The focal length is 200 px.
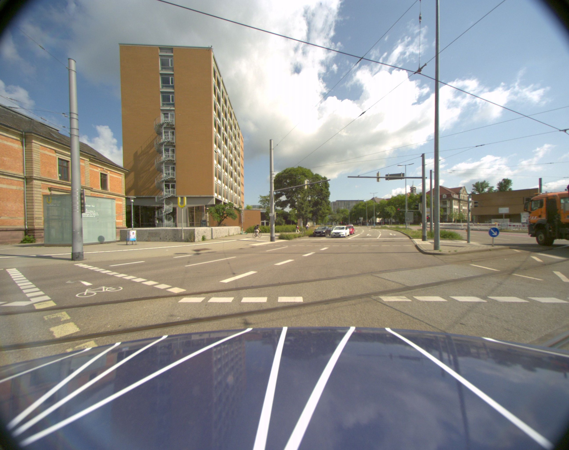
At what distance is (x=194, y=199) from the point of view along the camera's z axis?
41495 mm

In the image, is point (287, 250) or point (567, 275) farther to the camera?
point (287, 250)

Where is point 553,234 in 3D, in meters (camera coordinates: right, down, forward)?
(15.80, 0.44, 11.79)

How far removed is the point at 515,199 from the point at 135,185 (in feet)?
249

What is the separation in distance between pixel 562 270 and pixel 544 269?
35 centimetres

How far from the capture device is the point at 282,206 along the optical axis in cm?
5992

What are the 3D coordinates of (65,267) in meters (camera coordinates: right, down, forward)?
(-10.41, 1.89, 9.45)

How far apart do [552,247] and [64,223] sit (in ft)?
112

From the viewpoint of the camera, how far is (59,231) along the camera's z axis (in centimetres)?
1610

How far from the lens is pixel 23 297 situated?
16.4 ft

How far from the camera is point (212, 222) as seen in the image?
148ft

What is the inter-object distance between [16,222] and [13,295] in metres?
23.3

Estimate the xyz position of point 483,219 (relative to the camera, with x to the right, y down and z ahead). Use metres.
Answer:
(45.48, -1.78, 45.88)

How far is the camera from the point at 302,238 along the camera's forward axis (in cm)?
2551

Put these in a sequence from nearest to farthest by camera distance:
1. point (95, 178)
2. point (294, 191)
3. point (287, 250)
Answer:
point (287, 250) → point (95, 178) → point (294, 191)

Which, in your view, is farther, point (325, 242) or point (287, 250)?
point (325, 242)

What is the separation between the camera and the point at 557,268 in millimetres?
6947

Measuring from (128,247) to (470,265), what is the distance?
21.7 metres

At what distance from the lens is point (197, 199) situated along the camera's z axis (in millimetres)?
41518

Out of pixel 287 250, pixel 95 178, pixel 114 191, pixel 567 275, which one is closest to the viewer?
pixel 567 275

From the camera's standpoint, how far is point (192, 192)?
135 ft

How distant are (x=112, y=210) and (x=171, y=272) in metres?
17.0

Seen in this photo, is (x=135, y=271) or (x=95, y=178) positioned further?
(x=95, y=178)
